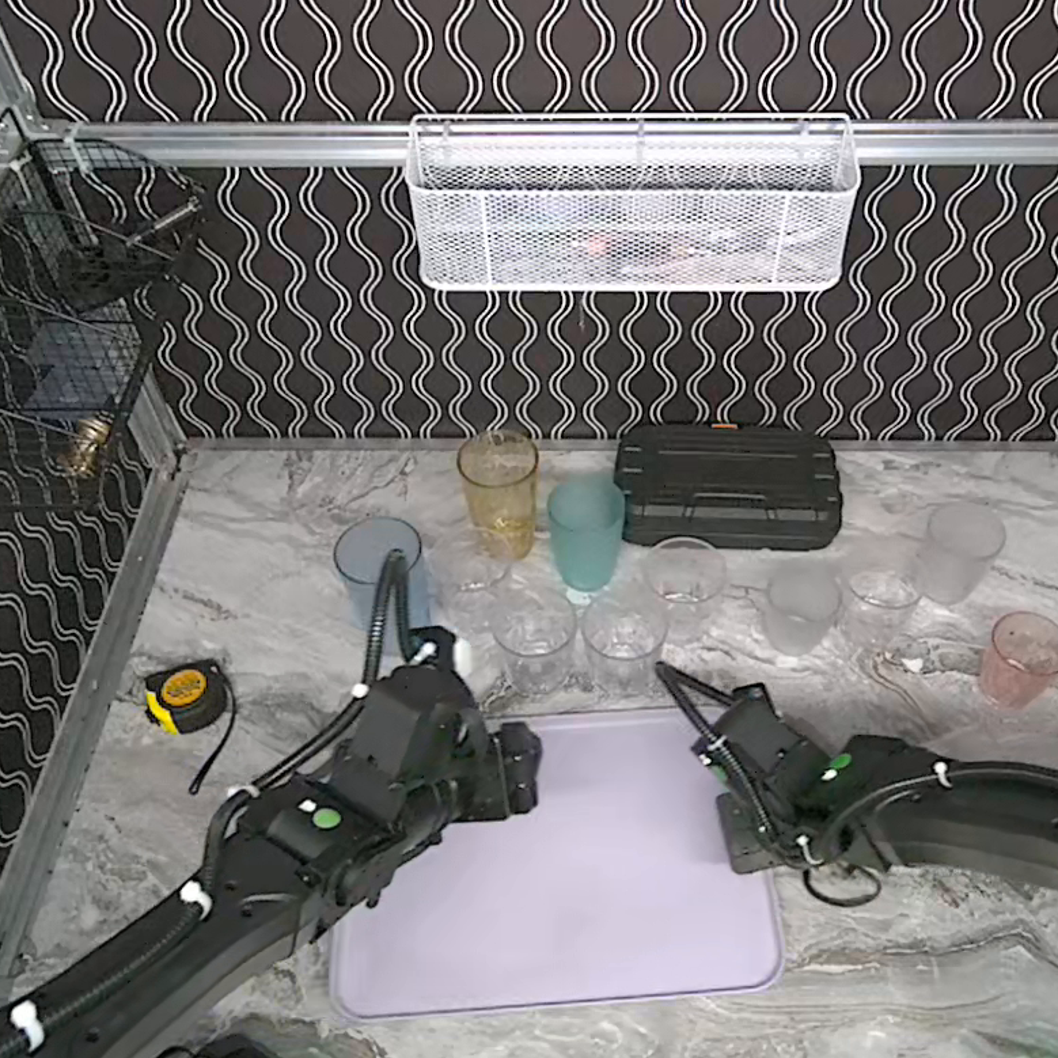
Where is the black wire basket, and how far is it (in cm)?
(11, 356), 95.2 cm
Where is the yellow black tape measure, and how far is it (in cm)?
(182, 696), 97.8 cm
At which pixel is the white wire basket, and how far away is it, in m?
(599, 204), 0.615 m
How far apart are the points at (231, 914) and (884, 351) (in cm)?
92.2
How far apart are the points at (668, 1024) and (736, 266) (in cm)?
65.3
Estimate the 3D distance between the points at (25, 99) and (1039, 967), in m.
1.17
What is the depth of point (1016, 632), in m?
1.00
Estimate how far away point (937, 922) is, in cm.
87.3
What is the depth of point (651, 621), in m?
1.02
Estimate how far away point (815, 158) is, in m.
0.94
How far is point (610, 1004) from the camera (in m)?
0.83
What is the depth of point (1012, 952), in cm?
85.7
